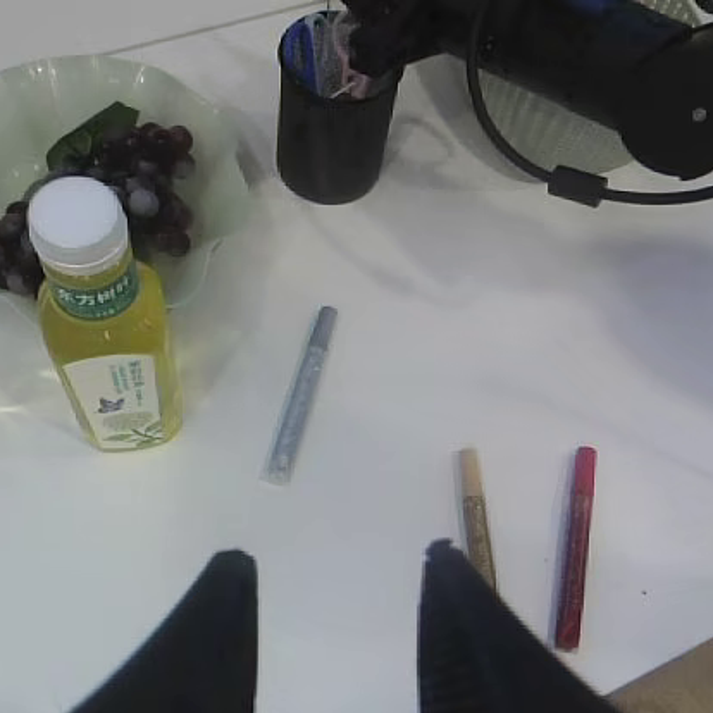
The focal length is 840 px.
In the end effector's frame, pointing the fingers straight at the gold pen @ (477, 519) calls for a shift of 9 centimetres right and 19 centimetres down.
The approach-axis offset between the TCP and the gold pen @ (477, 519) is 35 centimetres.
